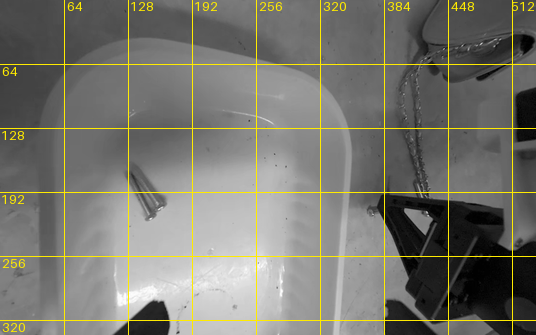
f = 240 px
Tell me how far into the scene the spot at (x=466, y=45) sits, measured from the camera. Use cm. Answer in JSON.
{"value_cm": 22.2}

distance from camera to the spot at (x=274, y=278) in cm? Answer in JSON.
{"value_cm": 21.6}

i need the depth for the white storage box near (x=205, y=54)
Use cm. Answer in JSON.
{"value_cm": 13.2}

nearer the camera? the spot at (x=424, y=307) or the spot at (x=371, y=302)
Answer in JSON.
{"value": "spot at (x=424, y=307)"}

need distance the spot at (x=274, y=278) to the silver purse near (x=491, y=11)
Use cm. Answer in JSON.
{"value_cm": 30.0}

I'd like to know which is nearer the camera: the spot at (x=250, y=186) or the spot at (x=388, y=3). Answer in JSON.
{"value": "spot at (x=250, y=186)"}

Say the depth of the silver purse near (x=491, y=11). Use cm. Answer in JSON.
{"value_cm": 21.4}

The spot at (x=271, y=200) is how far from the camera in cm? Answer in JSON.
{"value_cm": 21.3}

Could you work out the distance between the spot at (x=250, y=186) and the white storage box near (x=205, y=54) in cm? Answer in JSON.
{"value_cm": 10.4}

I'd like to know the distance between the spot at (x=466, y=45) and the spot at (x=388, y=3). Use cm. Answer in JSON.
{"value_cm": 8.5}

